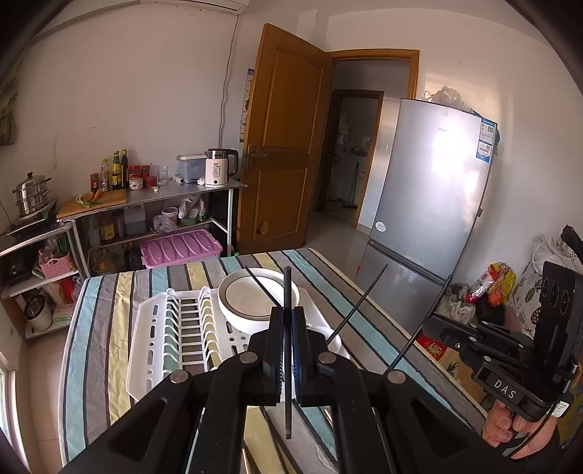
Compute the depth of pixel column 104, row 194 in camera coordinates. (Unit: meters) Number only. -> 1.01
Which one is more distant from the lens: pixel column 384, row 171 or pixel column 309, row 155? -> pixel column 384, row 171
How much greater is the camera distance to pixel column 304, row 197 than to pixel column 209, row 334? (Unit: meters) Number only. -> 1.68
I'm trying to tell which is farther from the camera, pixel column 267, row 233 or pixel column 393, row 353. -> pixel column 267, row 233
What is the distance between pixel column 209, row 334 and pixel column 304, row 197, measured point to point? (Unit: meters) Number only. -> 1.83
distance from pixel column 104, row 194 to pixel column 393, row 353? (Unit: meters) Number only. -> 1.63
